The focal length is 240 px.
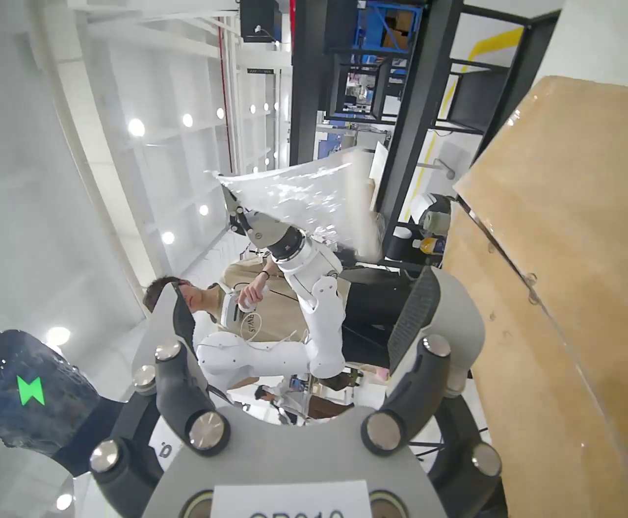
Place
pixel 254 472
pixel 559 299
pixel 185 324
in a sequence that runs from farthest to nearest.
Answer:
pixel 559 299
pixel 185 324
pixel 254 472

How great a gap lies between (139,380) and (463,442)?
0.10 meters

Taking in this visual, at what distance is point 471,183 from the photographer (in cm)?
23.5

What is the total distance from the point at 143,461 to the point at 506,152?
302 millimetres

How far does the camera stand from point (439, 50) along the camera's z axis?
49.2 centimetres

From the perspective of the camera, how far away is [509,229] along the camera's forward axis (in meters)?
0.18

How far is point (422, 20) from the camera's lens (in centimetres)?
62.3

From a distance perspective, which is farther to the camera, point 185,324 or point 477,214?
point 477,214

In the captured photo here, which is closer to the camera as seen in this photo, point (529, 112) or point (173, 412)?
point (173, 412)

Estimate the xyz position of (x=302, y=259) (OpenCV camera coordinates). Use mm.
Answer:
(-12, 9, 408)

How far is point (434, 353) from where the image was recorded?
74 millimetres

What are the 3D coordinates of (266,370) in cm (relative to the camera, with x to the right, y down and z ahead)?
(-10.8, 28.4, 58.5)

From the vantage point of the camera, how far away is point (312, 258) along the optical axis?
0.42m

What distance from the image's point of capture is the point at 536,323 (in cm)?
15.5

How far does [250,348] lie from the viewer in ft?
1.93

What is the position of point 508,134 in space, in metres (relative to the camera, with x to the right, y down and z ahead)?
(0.181, -0.111, 0.204)

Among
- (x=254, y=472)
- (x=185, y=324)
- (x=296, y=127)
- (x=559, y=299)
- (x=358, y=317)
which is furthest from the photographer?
(x=358, y=317)

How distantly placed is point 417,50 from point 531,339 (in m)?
0.85

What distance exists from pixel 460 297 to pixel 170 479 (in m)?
0.10

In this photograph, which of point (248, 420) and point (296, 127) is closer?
point (248, 420)

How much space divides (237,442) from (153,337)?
0.176 ft

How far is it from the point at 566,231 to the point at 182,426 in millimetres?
214

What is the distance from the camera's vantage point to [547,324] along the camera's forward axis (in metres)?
0.15
